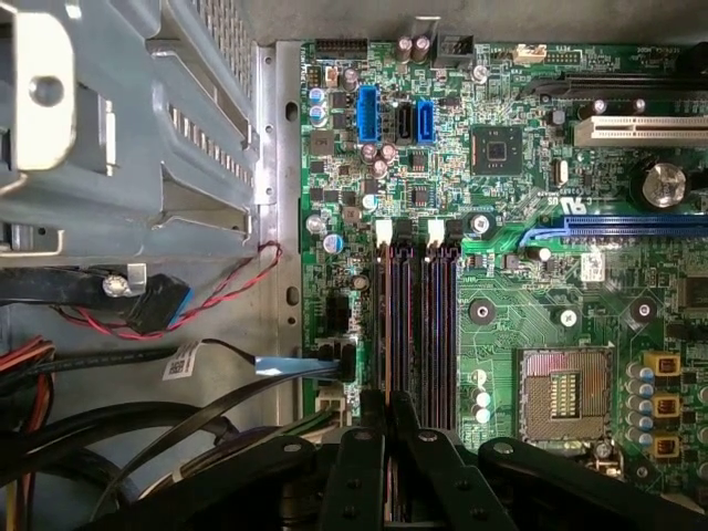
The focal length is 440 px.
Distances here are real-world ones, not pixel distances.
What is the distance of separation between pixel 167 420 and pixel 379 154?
0.139 meters

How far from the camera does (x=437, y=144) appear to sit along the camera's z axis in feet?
0.631

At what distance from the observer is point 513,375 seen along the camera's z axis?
197 mm

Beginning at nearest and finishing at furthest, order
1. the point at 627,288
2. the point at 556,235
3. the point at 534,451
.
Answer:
the point at 534,451
the point at 556,235
the point at 627,288

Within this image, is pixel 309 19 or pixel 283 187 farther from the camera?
pixel 283 187

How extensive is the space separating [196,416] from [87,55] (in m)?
0.123

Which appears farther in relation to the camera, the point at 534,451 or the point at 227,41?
the point at 227,41

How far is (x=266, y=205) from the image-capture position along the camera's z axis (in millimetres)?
201

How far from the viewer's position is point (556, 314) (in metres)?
0.196

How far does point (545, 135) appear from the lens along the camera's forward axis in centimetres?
19.4

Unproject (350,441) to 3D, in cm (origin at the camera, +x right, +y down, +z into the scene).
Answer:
(-0.1, 4.3, 10.8)

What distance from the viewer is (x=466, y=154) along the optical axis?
0.193m

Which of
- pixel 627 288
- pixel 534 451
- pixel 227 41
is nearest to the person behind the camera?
pixel 534 451

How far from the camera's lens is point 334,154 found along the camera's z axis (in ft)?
0.627

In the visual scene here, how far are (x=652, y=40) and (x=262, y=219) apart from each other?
194 mm

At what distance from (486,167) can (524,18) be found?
61 mm

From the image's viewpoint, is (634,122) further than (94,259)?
Yes

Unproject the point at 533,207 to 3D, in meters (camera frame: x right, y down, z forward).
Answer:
(0.080, -0.028, 0.195)

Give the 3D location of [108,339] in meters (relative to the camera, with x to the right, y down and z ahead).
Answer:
(-0.114, 0.032, 0.201)

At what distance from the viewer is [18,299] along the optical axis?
110 mm

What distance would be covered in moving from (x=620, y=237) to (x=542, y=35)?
0.096m

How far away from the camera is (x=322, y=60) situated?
0.617ft

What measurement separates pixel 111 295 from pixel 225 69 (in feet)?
0.260
